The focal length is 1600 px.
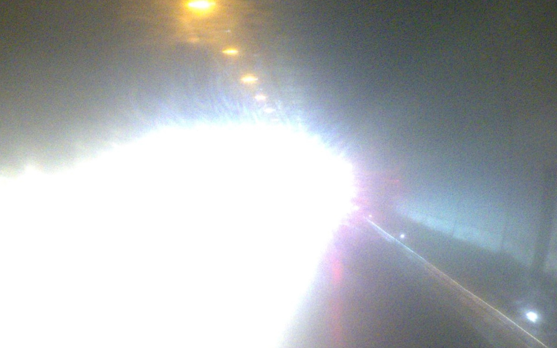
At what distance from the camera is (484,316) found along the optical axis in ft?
59.4

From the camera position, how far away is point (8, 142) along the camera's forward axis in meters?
21.5

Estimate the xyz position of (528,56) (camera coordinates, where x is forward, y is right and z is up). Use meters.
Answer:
(26.43, 4.13, 1.93)

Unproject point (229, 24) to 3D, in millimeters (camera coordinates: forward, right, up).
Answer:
(35787, -1097, 3306)

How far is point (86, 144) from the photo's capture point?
21590 millimetres

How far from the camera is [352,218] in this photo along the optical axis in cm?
3935

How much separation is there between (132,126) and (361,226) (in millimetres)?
18332

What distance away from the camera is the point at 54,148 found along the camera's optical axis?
21.5m

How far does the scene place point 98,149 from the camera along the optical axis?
21.7m

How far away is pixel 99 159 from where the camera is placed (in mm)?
21641

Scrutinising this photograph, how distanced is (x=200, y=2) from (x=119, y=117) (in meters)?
8.83

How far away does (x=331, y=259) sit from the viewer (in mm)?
39462

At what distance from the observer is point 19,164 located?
21.5 metres

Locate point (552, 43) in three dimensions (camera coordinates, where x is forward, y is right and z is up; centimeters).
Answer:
(2366, 405, 192)
